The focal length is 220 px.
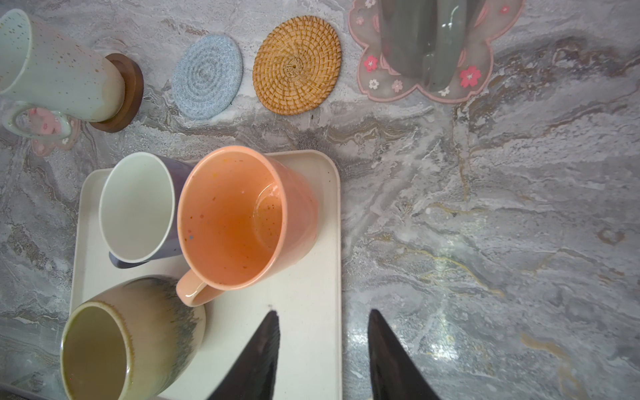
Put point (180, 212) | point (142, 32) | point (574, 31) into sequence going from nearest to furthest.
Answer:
point (180, 212) < point (574, 31) < point (142, 32)

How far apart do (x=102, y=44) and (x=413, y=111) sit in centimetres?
49.1

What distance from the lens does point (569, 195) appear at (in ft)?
0.578

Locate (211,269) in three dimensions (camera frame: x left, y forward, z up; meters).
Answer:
(0.079, 0.162, -0.050)

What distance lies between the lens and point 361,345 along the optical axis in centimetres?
21.1

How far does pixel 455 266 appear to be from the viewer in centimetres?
19.5

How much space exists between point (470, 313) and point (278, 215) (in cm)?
19.0

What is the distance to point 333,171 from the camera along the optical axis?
0.228m

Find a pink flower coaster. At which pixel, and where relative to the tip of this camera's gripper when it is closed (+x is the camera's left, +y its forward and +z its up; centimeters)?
(384, 87), offset (-6.3, 13.0, 15.1)

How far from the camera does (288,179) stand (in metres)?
0.155

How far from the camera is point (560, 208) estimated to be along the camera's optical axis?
177 mm

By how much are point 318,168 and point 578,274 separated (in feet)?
0.736

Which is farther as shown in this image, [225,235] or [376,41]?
[376,41]

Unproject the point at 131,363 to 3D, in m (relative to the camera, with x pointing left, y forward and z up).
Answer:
(0.146, 0.172, -0.121)

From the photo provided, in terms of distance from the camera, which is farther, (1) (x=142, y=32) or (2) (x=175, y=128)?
(1) (x=142, y=32)

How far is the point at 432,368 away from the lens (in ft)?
0.632

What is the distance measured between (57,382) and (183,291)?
0.372 m

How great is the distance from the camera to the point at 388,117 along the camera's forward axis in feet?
0.728
